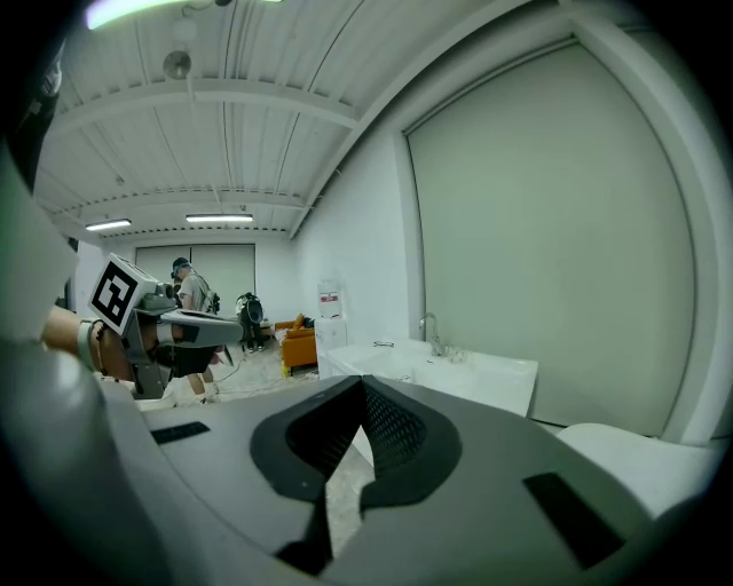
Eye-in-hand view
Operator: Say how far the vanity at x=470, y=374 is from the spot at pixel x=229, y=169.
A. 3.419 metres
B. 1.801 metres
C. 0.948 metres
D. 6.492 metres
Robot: A. 3.419 metres
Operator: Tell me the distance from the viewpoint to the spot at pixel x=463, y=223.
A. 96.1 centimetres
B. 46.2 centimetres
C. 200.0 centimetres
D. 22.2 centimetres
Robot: A. 96.1 centimetres
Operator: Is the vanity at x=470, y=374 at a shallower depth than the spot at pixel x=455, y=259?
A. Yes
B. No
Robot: A. Yes
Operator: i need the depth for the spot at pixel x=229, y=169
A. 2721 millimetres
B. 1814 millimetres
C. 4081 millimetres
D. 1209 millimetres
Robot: B. 1814 millimetres
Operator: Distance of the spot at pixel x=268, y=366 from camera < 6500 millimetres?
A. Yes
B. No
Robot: A. Yes
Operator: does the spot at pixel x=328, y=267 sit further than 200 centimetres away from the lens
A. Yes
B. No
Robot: A. Yes
